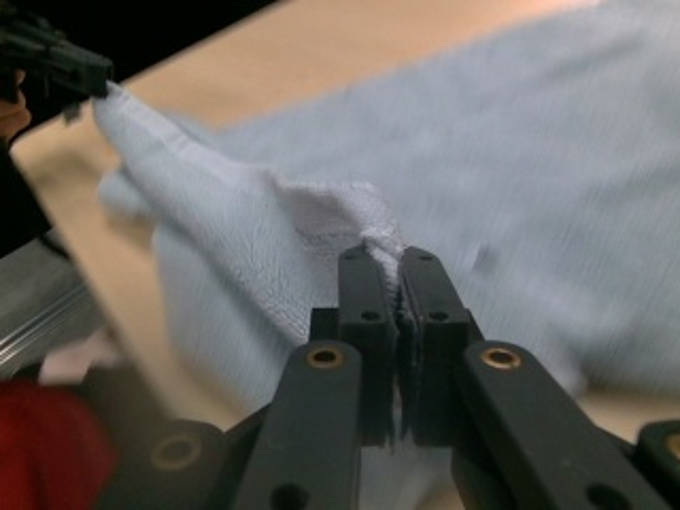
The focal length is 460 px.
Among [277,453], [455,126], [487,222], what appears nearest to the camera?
[277,453]

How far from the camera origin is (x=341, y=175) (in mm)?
320

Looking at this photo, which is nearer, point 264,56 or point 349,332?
point 349,332

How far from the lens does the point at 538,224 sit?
9.58 inches

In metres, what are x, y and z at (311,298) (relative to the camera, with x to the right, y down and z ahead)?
(-0.011, 0.017, 0.175)

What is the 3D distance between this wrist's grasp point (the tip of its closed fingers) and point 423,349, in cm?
3.6

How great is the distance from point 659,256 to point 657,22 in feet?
0.829

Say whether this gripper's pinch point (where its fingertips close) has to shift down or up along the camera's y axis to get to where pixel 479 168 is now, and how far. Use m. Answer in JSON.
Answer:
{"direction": "up", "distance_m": 0.060}

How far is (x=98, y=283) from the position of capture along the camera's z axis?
309mm

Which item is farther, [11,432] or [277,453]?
[11,432]

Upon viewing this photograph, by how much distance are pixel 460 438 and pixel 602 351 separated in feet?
0.479

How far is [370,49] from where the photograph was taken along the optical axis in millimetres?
452

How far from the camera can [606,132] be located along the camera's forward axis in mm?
283

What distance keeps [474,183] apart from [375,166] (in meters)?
0.072

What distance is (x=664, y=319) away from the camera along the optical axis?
19.3 centimetres

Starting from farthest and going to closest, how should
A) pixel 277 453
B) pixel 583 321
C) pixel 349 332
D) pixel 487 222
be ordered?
1. pixel 487 222
2. pixel 583 321
3. pixel 349 332
4. pixel 277 453

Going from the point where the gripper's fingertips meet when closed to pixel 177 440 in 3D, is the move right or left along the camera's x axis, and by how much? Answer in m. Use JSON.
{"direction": "left", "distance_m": 0.029}

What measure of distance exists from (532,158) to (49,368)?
0.370m

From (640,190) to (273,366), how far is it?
21.2 cm

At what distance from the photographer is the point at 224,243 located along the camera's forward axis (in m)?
0.203

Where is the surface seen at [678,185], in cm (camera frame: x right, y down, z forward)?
(17.8, -3.6, 24.0)

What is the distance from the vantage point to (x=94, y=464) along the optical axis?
0.266m

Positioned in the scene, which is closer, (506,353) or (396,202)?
(506,353)

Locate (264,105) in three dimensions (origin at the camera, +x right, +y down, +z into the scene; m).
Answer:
(-0.070, -0.139, 0.429)

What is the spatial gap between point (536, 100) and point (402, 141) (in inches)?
3.88

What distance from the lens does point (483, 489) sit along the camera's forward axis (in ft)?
0.206

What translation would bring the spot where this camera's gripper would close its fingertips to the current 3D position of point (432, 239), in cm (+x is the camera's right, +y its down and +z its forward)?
(4.1, -1.5, 14.1)
